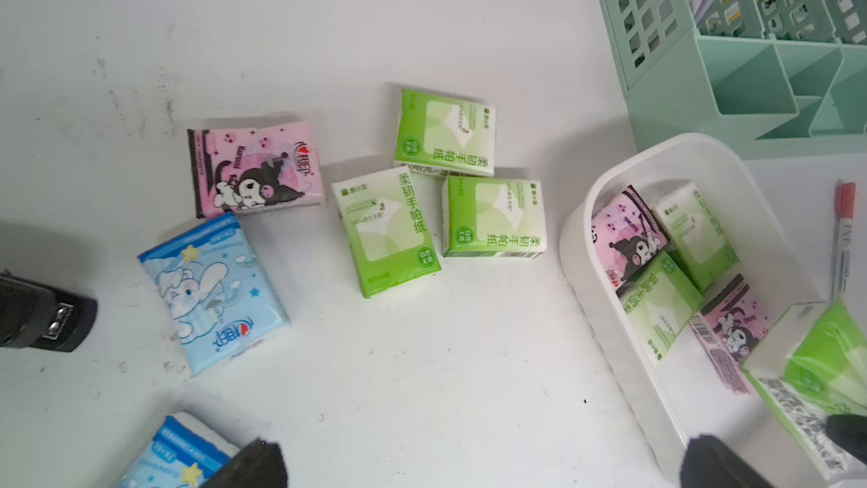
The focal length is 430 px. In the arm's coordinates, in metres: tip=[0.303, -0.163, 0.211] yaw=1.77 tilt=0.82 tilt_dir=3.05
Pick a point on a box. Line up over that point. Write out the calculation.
Box: pixel (491, 208)
Where the gripper would land: (395, 395)
Offset right in the picture ≈ 0.057 m
Offset up in the picture ≈ 0.117 m
Picture right, in the arm's axes = (cos(yaw), sin(yaw)) = (cos(1.77), sin(1.77)) = (-0.198, 0.980)
Picture up, in the arm's axes = (-sin(yaw), cos(yaw)) = (-0.980, -0.198)
Move = offset right × picture right + offset up × picture up = 0.057 × (-0.198, 0.980) + 0.117 × (-0.980, -0.198) = (-0.126, 0.033) m
New position = tip + move = (0.303, -0.163) + (-0.126, 0.033) = (0.177, -0.130) m
Length of the move = √((-0.126)² + 0.033²) = 0.130 m
Lined up already (within 0.02 m)? 0.130 ≥ 0.02, so no
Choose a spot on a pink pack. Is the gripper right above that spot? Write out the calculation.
Pink pack: pixel (256, 168)
Where the gripper would land: (395, 395)
Offset right in the picture ≈ -0.097 m
Offset up in the picture ≈ 0.128 m
Picture right, in the arm's axes = (cos(yaw), sin(yaw)) = (cos(1.77), sin(1.77)) = (-0.198, 0.980)
Picture up, in the arm's axes = (-sin(yaw), cos(yaw)) = (-0.980, -0.198)
Move = offset right × picture right + offset up × picture up = -0.097 × (-0.198, 0.980) + 0.128 × (-0.980, -0.198) = (-0.106, -0.120) m
New position = tip + move = (0.303, -0.163) + (-0.106, -0.120) = (0.197, -0.283) m
Length of the move = √((-0.106)² + (-0.120)²) = 0.160 m
Lined up (within 0.02 m)? 0.160 ≥ 0.02, so no
